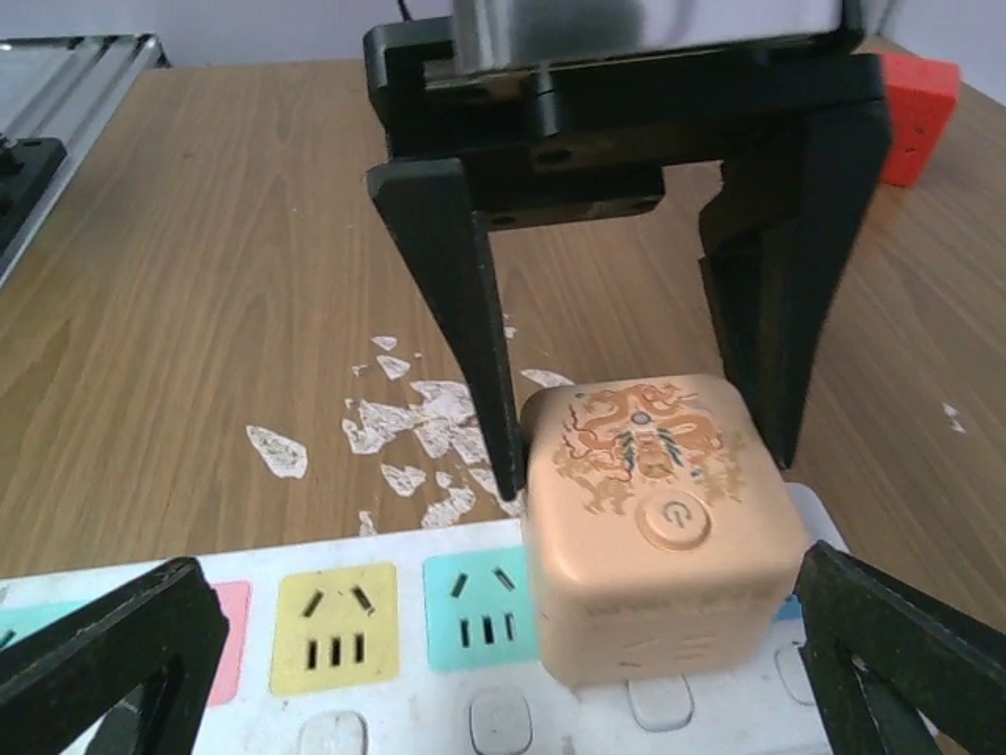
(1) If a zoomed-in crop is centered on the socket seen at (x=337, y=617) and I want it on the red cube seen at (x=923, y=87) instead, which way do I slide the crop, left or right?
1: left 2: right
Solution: 2
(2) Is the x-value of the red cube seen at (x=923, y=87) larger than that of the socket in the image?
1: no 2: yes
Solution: 2
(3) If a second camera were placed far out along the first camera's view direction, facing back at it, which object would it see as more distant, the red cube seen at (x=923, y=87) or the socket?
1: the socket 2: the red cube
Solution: 1
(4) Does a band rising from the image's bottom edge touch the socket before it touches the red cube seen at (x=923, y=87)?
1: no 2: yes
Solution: 2
